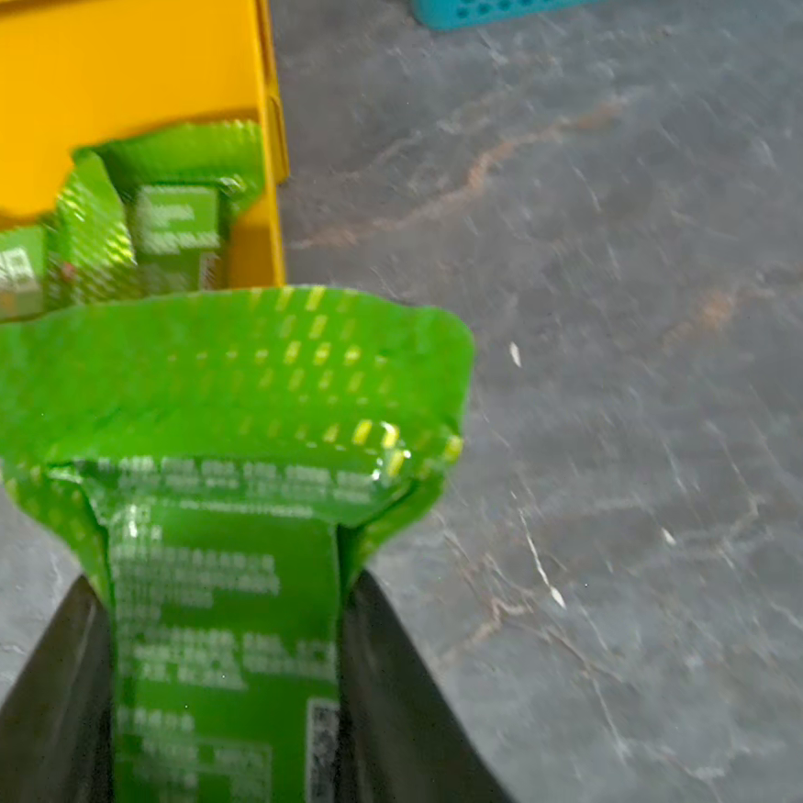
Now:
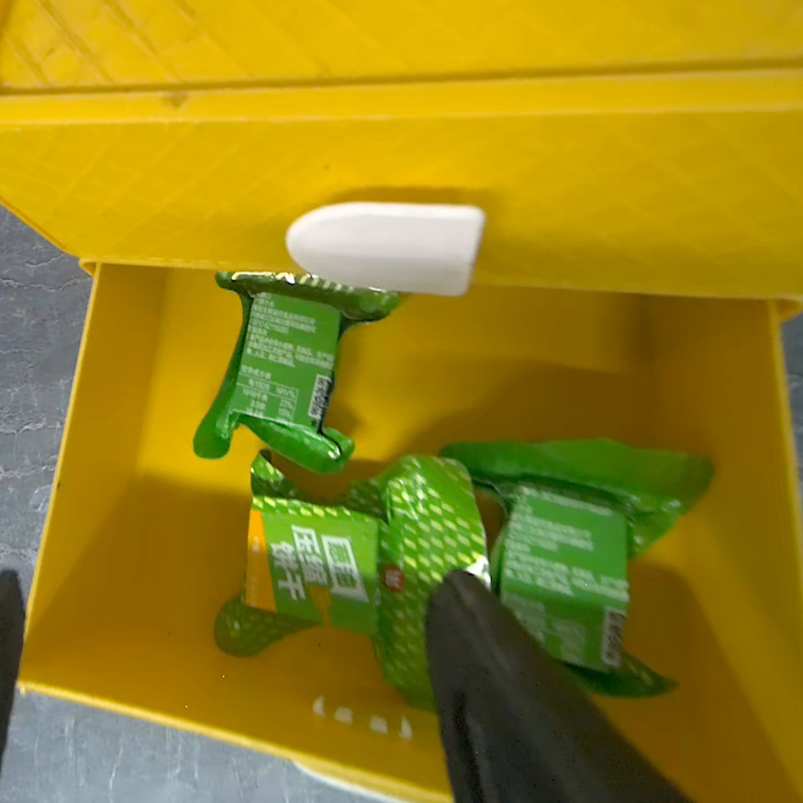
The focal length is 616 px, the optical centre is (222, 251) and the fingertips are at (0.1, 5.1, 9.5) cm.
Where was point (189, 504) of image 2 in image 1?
out of view
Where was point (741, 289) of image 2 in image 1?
out of view
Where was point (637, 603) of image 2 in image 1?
[231, 250]
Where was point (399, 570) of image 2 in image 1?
[71, 264]
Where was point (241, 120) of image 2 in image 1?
out of view
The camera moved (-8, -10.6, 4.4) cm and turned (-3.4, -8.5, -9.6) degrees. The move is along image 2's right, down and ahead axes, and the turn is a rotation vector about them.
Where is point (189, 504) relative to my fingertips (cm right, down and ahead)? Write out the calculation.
Same point in image 1: out of view, so can't triangulate
Estimated depth: about 22.4 cm
Right of the camera: about -1.2 cm
Down from the camera: about 8.6 cm
Offset = (right, down, depth) - fingertips = (-1.2, 8.6, 22.4) - (0.1, 5.1, 9.5) = (-1.3, 3.5, 12.9) cm
Would closing now pinch that exact spot? no
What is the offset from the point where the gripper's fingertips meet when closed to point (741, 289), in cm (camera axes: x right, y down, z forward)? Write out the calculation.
Same point in image 1: out of view, so can't triangulate
Estimated depth: about 13.6 cm
Right of the camera = (x - centre x) * depth / focal length = (741 - 222) * 13.6 / 616 = 11.5 cm
Down from the camera = (y - centre y) * depth / focal length = (289 - 251) * 13.6 / 616 = 0.8 cm
Offset = (right, down, depth) - fingertips = (11.5, 0.8, 13.6) - (0.1, 5.1, 9.5) = (11.4, -4.3, 4.1) cm
Would closing now pinch that exact spot? no
